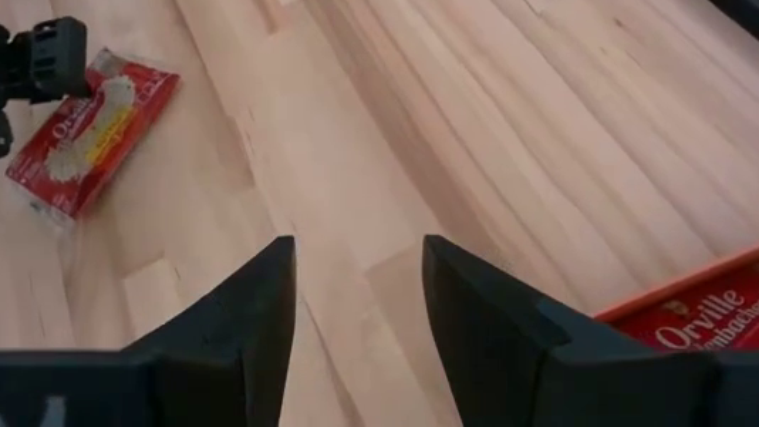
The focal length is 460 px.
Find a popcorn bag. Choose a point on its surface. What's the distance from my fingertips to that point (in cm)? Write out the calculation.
Where the fingertips would meet: at (365, 252), depth ≈ 10.9 cm
Popcorn bag: at (63, 165), depth ≈ 41.5 cm
Forward = object depth − fingertip depth = 41.5 − 10.9 = 30.6 cm
Right of the fingertips ≈ -24.4 cm
Down from the fingertips ≈ -2.5 cm
Straight-line distance = √(forward² + right² + down²) = √(30.6² + (-24.4)² + (-2.5)²) = 39.2 cm
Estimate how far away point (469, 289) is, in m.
0.079
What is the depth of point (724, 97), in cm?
33.2
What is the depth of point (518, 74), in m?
0.375
